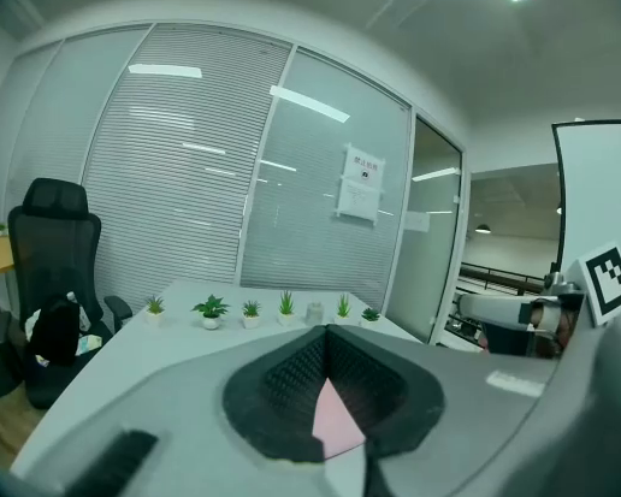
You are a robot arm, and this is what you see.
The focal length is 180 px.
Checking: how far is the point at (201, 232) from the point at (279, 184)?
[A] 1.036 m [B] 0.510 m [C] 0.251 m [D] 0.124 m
[B] 0.510 m
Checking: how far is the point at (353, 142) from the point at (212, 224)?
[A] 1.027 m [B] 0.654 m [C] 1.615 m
[A] 1.027 m
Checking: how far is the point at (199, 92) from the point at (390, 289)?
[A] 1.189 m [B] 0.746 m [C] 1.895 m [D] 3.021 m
[C] 1.895 m
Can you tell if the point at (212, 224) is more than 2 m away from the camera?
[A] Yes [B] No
[B] No
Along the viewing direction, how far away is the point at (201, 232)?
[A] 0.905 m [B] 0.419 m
[A] 0.905 m
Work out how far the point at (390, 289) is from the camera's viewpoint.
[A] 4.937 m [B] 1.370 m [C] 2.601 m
[B] 1.370 m
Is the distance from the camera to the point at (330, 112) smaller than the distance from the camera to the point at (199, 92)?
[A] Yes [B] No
[B] No
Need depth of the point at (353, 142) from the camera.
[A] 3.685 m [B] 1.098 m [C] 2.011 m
[B] 1.098 m
